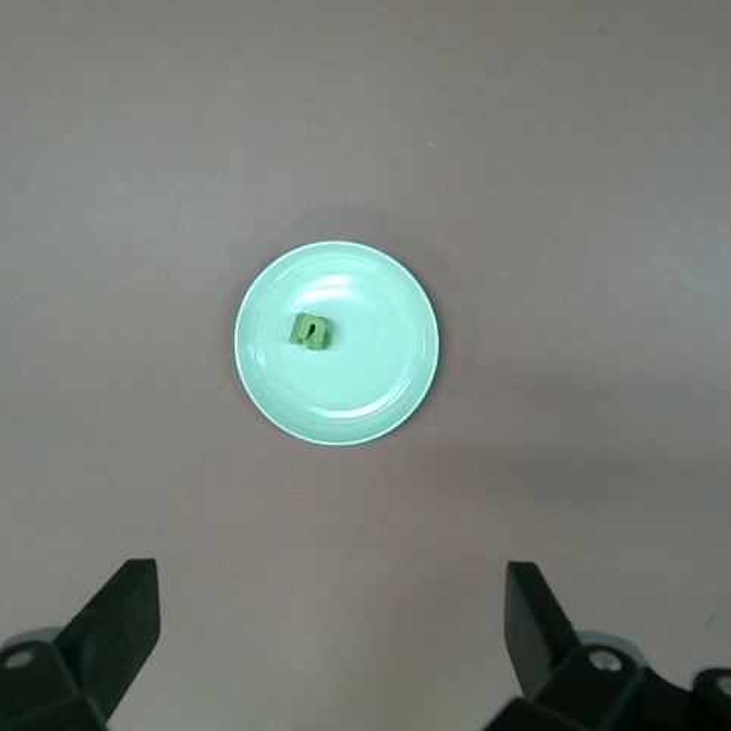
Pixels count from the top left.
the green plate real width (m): 0.199
